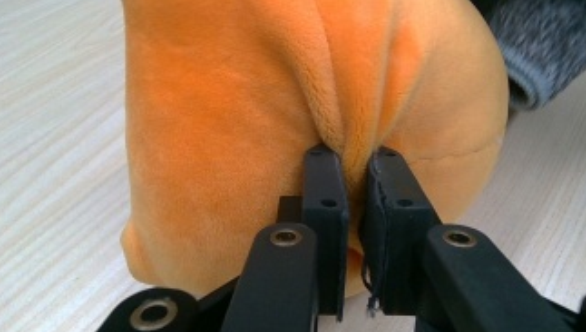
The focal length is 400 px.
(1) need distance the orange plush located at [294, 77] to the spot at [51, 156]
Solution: Taking depth into account, the orange plush located at [294, 77] and the spot at [51, 156] are 6.6 inches apart.
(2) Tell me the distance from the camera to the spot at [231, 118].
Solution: Relative to the camera, the spot at [231, 118] sits at a depth of 4.0 inches.
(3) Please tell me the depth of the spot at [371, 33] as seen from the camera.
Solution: The camera is separated from the spot at [371, 33] by 4.2 inches.
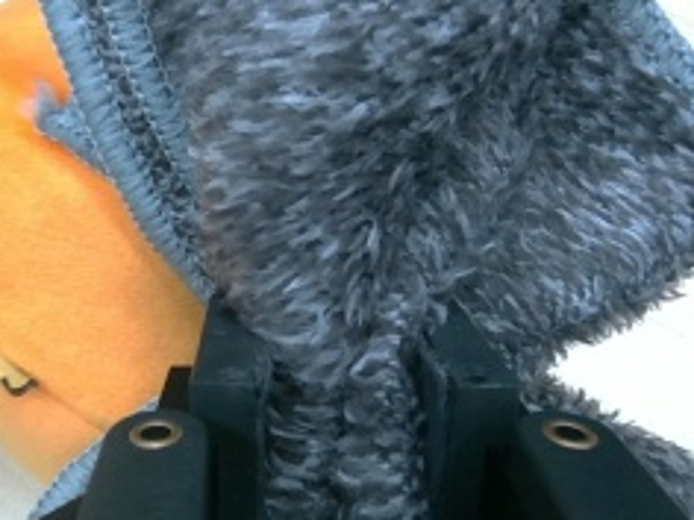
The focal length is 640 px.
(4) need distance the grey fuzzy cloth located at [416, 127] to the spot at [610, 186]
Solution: Taking depth into account, the grey fuzzy cloth located at [416, 127] and the spot at [610, 186] are 1.4 inches apart.
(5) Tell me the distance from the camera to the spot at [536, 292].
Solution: Relative to the camera, the spot at [536, 292] sits at a depth of 3.9 inches.
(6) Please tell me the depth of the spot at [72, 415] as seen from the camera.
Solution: The camera is separated from the spot at [72, 415] by 3.9 inches.
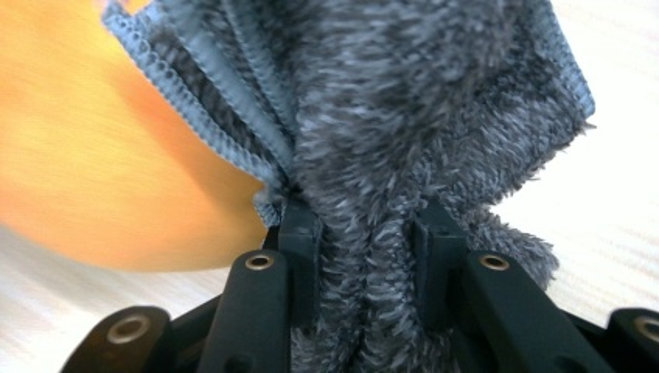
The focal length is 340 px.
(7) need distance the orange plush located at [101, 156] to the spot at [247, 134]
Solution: Taking depth into account, the orange plush located at [101, 156] and the spot at [247, 134] are 1.4 inches apart.
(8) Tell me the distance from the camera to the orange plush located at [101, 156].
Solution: Relative to the camera, the orange plush located at [101, 156] sits at a depth of 3.2 inches.
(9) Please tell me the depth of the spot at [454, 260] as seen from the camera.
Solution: The camera is separated from the spot at [454, 260] by 2.9 inches.
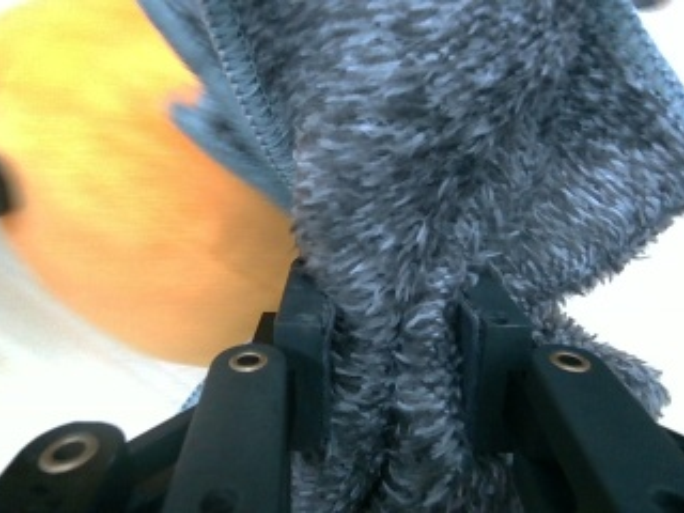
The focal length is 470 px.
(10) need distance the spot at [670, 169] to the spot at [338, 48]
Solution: Taking depth into account, the spot at [670, 169] and the spot at [338, 48] are 2.6 inches apart.
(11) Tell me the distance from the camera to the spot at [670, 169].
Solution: Relative to the camera, the spot at [670, 169] sits at a depth of 3.4 inches.
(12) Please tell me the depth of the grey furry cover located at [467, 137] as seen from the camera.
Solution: The camera is separated from the grey furry cover located at [467, 137] by 3.0 inches.
